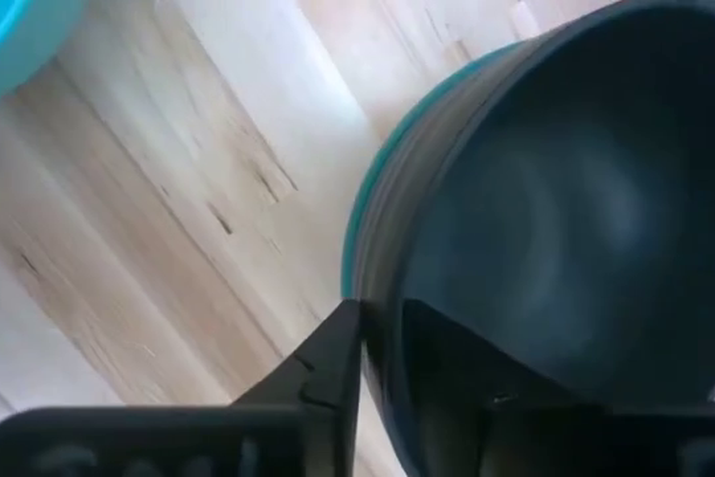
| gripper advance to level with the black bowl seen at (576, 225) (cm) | 4 |
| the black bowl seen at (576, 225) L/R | right |
